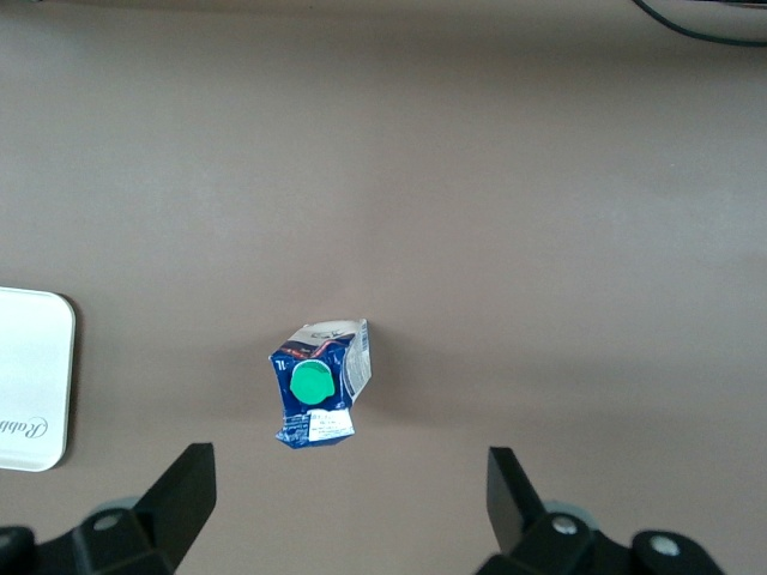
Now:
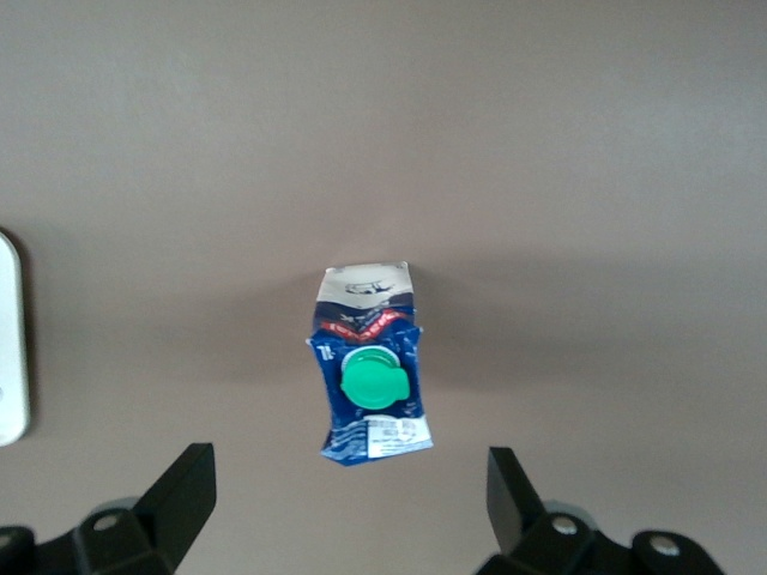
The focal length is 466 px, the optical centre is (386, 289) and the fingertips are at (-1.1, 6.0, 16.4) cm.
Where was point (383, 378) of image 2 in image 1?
[317, 380]
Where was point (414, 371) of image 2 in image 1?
[338, 375]
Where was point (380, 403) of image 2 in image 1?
[316, 399]
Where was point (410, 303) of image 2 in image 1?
[348, 339]
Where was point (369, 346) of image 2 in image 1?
[310, 360]
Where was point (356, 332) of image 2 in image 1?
[307, 356]
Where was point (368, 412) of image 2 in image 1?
[309, 407]
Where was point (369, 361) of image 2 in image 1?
[309, 368]
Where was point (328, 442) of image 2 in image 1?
[281, 428]
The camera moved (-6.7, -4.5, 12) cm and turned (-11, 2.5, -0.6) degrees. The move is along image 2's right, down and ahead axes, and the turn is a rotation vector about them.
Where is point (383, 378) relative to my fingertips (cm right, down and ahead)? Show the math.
Same point in image 1: (317, 380)
Lens distortion: small
Corrected for the turn = (317, 380) rotated by (11, -2.5, 0.6) degrees = (297, 289)
Shift in y = 289 - 378 = -89 px
Pixels from centre = 289 - 289 = 0 px
Depth = (focal length * move down - pixels from centre * move ahead) / shift = (466 * (-4.5) - 0 * 12) / (-89) = (-2097 - 0) / (-89) = -2097 / (-89) = 23.6 cm
Right of the camera = (x - centre x) * depth / focal length = (383 - 386) * 23.6 / 466 = -0.2 cm
Down from the camera = (y - centre y) * depth / focal length = (378 - 289) * 23.6 / 466 = 4.5 cm
From the fingertips = (right, down, depth) - fingertips = (-0.2, 4.5, 23.6) - (-1.1, 6.0, 16.4) = (0.9, -1.5, 7.2) cm
If I closed now, would that point be between the fingertips? no
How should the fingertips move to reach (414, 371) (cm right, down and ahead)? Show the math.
Same point in image 1: (338, 375)
Lens distortion: small
Corrected for the turn = (338, 375) rotated by (11, -2.5, 0.6) degrees = (318, 284)
Shift in x = 318 - 414 = -96 px
Pixels from centre = 318 - 386 = -68 px
Depth = (focal length * move right - pixels from centre * move ahead) / shift = (466 * (-6.7) - (-68) * 12) / (-96) = (-3122.2 - (-816)) / (-96) = -2306.2 / (-96) = 24.0 cm
Right of the camera = (x - centre x) * depth / focal length = (414 - 386) * 24.0 / 466 = 1.4 cm
Down from the camera = (y - centre y) * depth / focal length = (371 - 289) * 24.0 / 466 = 4.2 cm
From the fingertips = (right, down, depth) - fingertips = (1.4, 4.2, 24.0) - (-1.1, 6.0, 16.4) = (2.5, -1.8, 7.6) cm
If I closed now, would that point be between the fingertips? no
